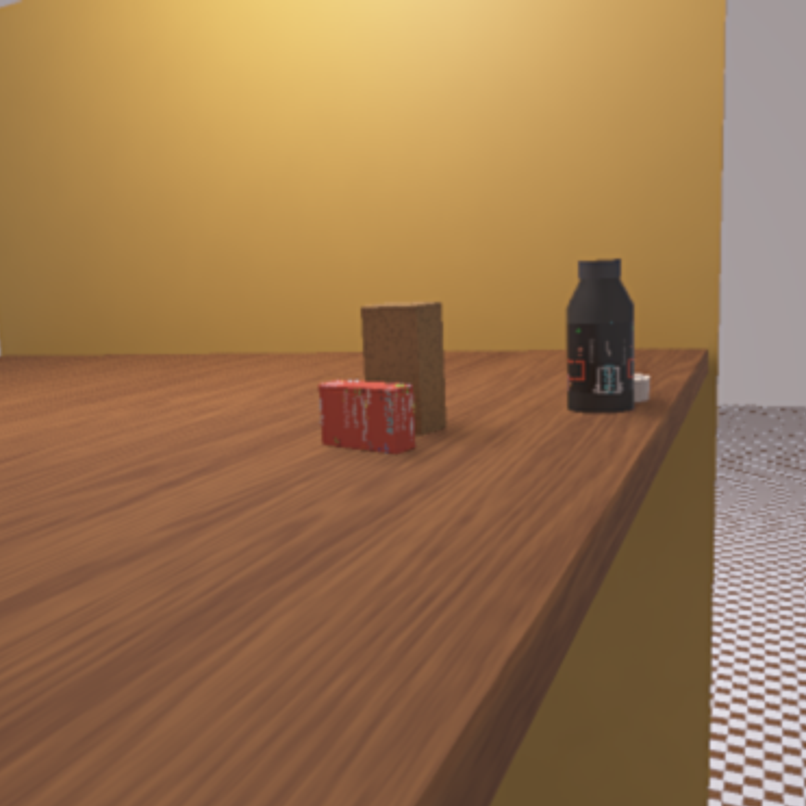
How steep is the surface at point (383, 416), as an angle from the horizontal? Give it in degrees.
90 degrees
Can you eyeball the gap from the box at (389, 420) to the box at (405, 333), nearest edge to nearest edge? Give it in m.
0.032m
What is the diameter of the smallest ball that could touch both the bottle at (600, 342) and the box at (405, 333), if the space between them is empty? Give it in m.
0.102m
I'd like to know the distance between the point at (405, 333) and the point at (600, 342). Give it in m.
0.145m
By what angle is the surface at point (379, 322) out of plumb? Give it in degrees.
0 degrees
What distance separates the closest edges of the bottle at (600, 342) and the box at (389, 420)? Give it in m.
0.154m
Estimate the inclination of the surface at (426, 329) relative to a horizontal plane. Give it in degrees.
90 degrees
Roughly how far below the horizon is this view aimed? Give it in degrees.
9 degrees
